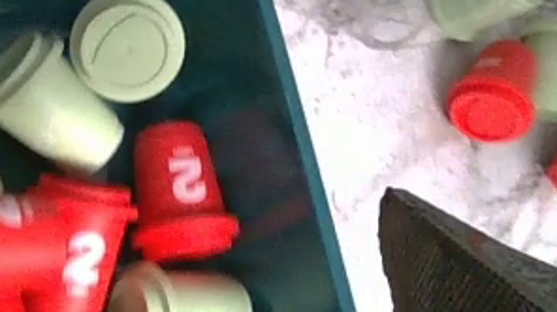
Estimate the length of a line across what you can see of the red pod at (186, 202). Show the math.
Real span ~ 4.6 cm
Edges: (186, 123), (186, 258)
Span in pixels = 258 - 123 = 135 px
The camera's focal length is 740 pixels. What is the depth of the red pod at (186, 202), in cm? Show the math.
Distance from the camera = focal length * real span / span in pixels = 740 * 4.6 / 135 = 25.2 cm
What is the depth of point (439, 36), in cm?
34.3
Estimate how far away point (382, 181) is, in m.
0.316
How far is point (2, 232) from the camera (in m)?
0.197
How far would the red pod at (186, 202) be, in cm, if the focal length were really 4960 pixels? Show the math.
Distance from the camera = focal length * real span / span in pixels = 4960 * 4.6 / 135 = 169.0 cm
